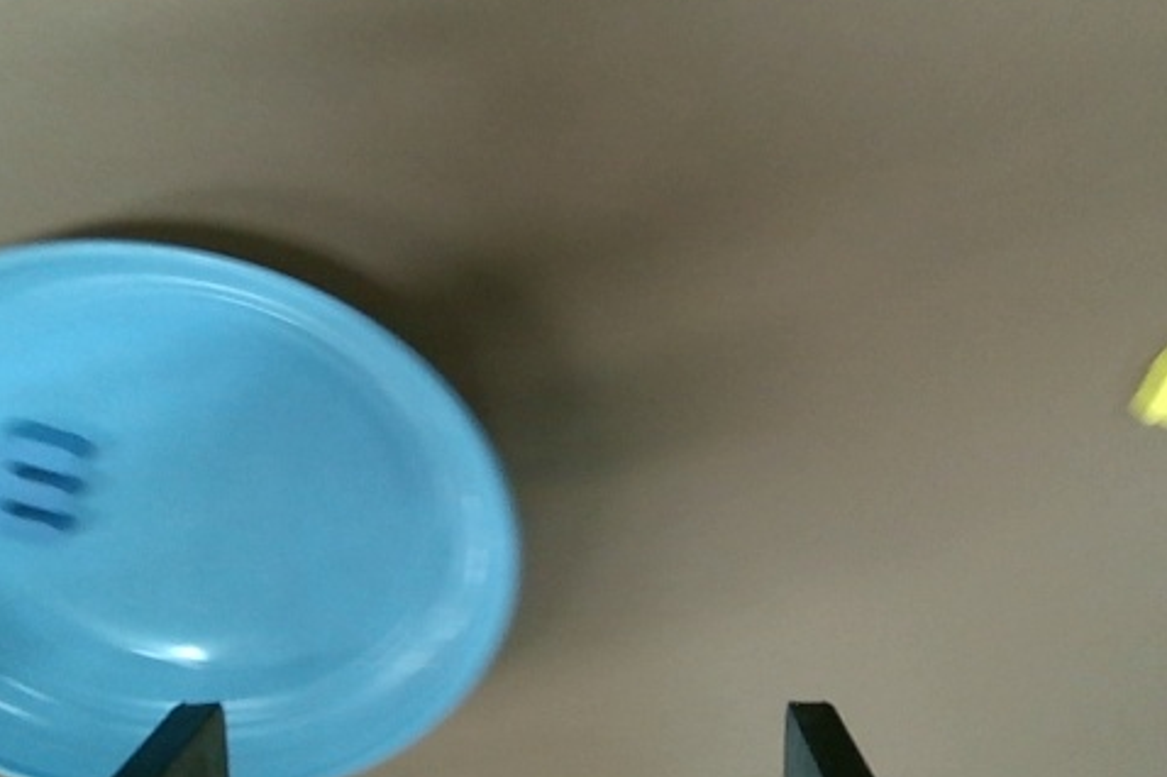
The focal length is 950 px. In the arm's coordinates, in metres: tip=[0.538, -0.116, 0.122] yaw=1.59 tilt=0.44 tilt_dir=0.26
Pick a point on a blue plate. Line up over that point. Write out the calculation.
Blue plate: pixel (103, 482)
Going straight down, the gripper lands at: (480, 361)
Offset right in the image: about -0.112 m
Offset up in the image: about -0.028 m
Image right, in the arm's axes = (cos(yaw), sin(yaw)) = (cos(1.59), sin(1.59)) = (-0.019, 1.000)
Image up, in the arm's axes = (-sin(yaw), cos(yaw)) = (-1.000, -0.019)
Move = offset right * image right + offset up * image up = -0.112 * (-0.019, 1.000) + (-0.028) * (-1.000, -0.019) = (0.030, -0.111) m
Target = tip + move = (0.538, -0.116) + (0.030, -0.111) = (0.568, -0.227) m
Length of the move = sqrt(0.030^2 + (-0.111)^2) = 0.115 m
Lined up already (within 0.02 m)? 0.115 >= 0.02, so no
